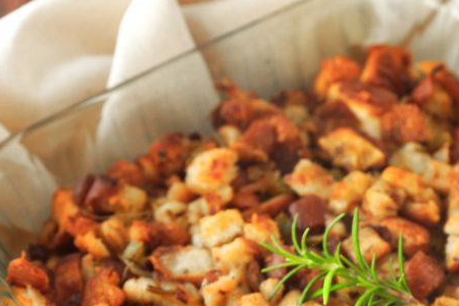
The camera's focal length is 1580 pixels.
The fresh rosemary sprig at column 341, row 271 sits twenty-one inches from the camera.
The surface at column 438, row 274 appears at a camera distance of twenty-two inches.
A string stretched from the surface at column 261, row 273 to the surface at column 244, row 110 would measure three inches.
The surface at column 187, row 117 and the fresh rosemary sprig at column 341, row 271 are five inches apart.
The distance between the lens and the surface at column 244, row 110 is twenty-four inches.
